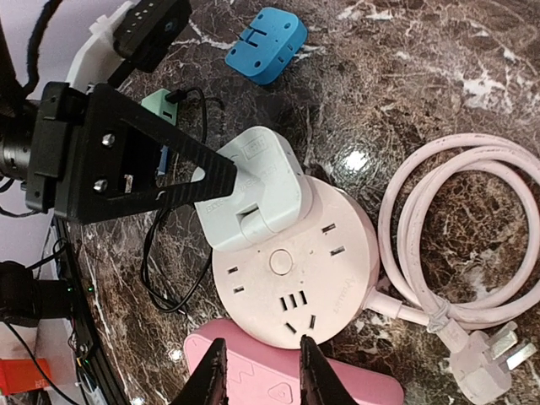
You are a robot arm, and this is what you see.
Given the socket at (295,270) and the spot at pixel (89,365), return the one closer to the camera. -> socket at (295,270)
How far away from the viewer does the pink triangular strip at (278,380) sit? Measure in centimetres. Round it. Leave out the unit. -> 13
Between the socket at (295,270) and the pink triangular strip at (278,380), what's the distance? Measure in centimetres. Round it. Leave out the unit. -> 6
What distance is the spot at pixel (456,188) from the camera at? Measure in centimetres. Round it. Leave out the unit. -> 13
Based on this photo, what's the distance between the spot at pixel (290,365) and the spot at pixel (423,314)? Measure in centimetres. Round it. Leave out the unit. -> 7
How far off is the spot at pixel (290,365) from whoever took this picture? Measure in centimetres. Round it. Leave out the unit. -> 14
